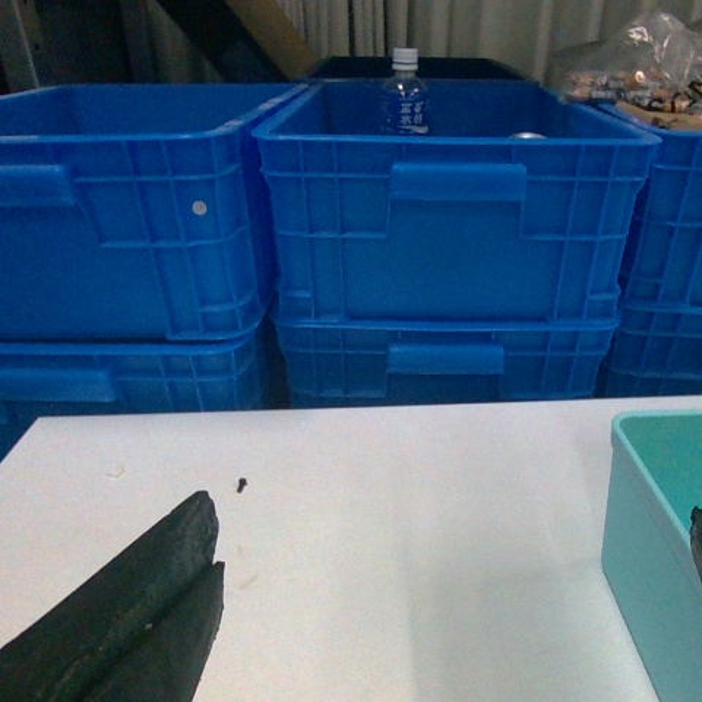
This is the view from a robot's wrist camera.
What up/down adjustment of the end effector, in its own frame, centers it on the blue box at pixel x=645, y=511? 13.2 cm down
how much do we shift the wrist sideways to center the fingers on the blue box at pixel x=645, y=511 10.4 cm to the right
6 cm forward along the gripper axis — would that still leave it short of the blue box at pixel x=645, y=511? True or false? True
